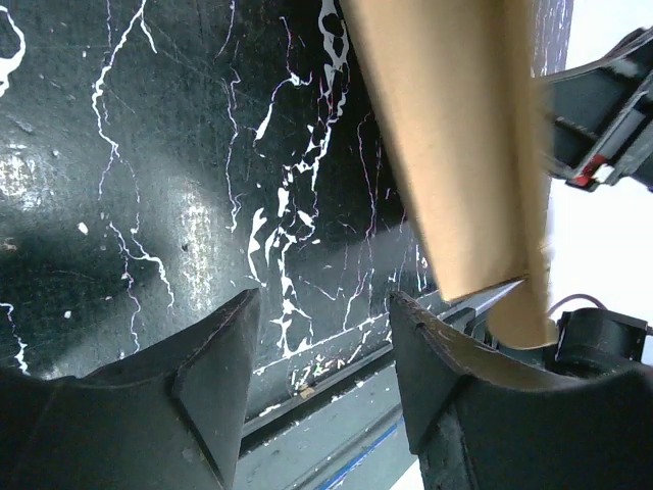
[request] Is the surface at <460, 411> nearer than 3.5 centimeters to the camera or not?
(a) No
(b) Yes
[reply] a
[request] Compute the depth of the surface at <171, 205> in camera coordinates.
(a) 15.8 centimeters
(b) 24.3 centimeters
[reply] a
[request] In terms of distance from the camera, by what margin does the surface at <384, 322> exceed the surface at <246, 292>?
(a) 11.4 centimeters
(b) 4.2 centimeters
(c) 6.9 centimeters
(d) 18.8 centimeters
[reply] d
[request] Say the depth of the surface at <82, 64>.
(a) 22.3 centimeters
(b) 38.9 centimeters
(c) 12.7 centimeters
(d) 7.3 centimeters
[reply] c
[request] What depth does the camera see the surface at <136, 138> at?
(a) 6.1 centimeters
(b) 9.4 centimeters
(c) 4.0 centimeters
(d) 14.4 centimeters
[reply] d
